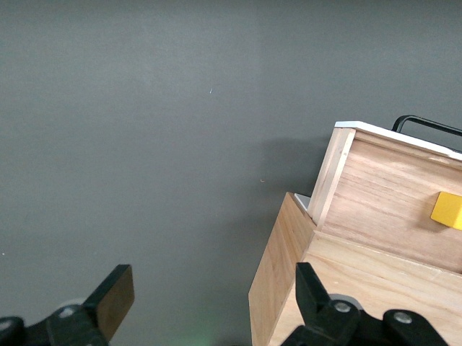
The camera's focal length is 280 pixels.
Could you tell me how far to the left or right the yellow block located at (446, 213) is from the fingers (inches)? 13.2 inches to the right to line up with the yellow block located at (446, 213).
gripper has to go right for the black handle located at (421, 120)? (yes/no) Yes
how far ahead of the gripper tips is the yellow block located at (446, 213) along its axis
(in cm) It's 26.0 centimetres.
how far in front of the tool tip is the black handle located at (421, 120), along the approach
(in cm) Looks like 25.1 centimetres.
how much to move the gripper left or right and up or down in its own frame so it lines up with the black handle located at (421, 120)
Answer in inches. The sideways and vertical offset from the gripper's axis to the black handle located at (421, 120) is 11.2 inches to the right and 4.8 inches up.
